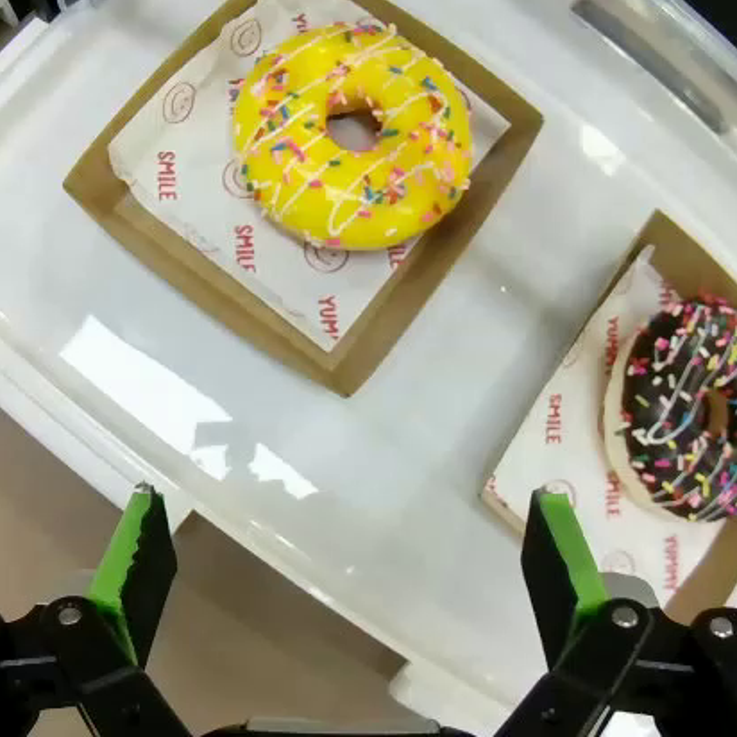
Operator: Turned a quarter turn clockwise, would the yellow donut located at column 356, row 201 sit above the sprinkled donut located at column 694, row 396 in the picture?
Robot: Yes.
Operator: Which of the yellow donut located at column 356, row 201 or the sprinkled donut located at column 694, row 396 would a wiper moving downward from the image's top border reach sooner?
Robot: The yellow donut.
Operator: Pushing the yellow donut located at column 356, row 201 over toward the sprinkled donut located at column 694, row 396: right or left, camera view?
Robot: Right.
